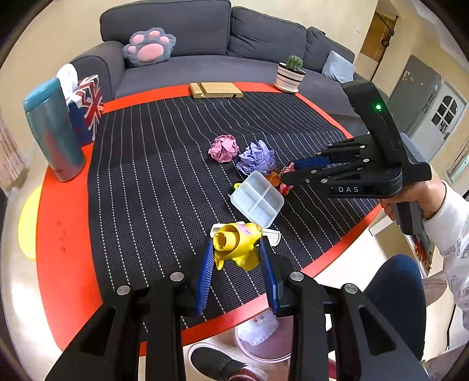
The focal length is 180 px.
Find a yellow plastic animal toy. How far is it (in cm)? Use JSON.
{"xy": [235, 241], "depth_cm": 11.0}
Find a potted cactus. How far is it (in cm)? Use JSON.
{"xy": [290, 74], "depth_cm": 45.2}
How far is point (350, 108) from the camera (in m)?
1.03
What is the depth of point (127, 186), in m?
0.21
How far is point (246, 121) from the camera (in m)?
0.34
